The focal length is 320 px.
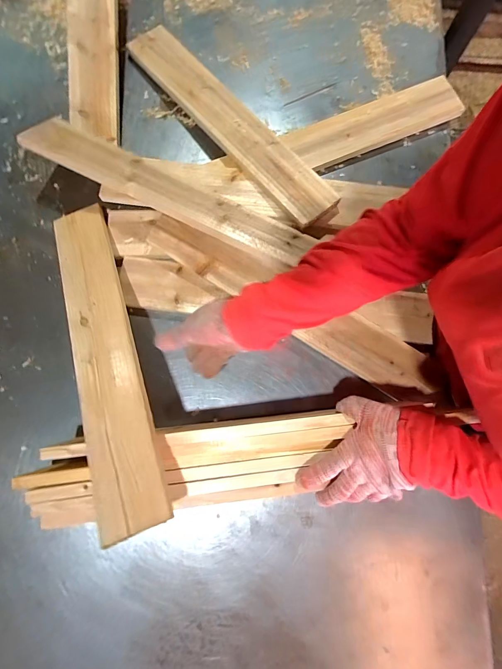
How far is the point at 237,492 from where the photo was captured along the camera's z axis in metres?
0.386

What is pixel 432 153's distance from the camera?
564mm

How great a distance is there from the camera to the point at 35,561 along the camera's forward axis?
44.1 centimetres

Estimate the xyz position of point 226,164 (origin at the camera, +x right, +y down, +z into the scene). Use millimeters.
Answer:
(-41, -281, 527)

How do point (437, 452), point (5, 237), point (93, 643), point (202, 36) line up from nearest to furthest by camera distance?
point (437, 452), point (93, 643), point (5, 237), point (202, 36)

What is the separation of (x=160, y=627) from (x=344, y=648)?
24.6 cm

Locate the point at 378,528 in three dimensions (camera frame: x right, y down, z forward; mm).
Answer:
(185, 281, 462)

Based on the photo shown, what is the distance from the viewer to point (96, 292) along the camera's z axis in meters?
0.453

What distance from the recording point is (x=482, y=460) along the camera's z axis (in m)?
0.309

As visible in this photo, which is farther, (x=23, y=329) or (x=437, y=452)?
(x=23, y=329)

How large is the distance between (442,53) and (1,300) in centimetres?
88.3

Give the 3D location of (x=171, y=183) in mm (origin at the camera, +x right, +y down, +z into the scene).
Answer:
(-121, -231, 488)

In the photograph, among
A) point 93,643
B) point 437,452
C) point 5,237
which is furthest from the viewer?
point 5,237

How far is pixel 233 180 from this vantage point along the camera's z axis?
20.46 inches

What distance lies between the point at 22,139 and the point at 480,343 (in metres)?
0.637

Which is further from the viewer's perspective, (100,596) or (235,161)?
(235,161)

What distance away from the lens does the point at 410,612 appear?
1.449 feet

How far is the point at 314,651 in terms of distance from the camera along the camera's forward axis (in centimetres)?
42.4

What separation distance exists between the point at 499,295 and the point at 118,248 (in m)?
0.492

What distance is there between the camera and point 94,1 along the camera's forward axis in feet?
1.748

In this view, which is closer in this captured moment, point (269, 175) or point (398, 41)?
point (269, 175)

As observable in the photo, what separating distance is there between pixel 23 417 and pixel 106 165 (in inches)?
15.56

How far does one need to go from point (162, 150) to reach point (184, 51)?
0.189 meters
